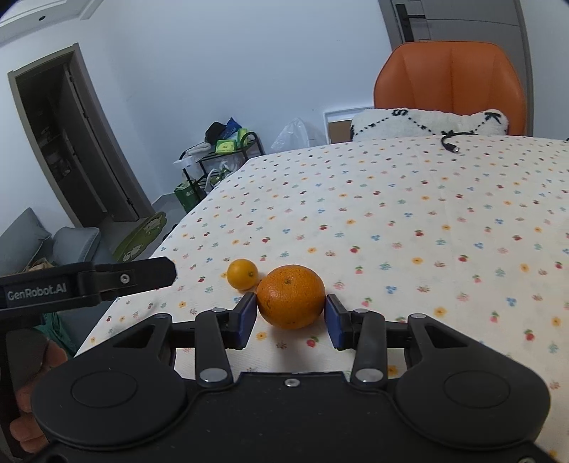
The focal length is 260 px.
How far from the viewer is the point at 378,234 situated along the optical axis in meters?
0.22

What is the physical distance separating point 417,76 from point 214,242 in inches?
30.35

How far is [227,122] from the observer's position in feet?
5.58

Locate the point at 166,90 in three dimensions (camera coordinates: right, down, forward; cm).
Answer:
(-102.0, -116.8, 174.8)

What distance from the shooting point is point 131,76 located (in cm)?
171.2

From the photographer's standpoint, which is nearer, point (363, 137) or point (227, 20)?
point (363, 137)

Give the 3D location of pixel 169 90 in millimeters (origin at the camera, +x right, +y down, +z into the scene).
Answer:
(-984, -1153, 1741)

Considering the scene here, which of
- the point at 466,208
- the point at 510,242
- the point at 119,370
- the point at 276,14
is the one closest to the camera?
the point at 119,370

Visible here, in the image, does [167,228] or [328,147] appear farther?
[167,228]

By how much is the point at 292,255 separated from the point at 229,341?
0.465 ft

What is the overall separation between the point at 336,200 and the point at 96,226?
3719mm

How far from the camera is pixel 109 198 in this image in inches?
99.14

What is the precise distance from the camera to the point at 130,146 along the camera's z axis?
7.006ft

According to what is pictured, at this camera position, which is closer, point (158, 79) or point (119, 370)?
point (119, 370)

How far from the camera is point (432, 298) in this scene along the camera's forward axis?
155 millimetres

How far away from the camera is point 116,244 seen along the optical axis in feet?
7.53

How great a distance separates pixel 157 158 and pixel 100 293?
2587 millimetres

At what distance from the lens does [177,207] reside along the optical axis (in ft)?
7.75

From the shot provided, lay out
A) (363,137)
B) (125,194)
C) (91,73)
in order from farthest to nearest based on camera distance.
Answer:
(125,194) > (91,73) > (363,137)

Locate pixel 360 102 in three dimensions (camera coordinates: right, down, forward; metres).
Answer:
(0.415, -0.802, 1.432)

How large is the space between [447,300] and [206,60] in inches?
78.40

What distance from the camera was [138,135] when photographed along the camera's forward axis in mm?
2127

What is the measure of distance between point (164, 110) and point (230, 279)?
224.0 centimetres
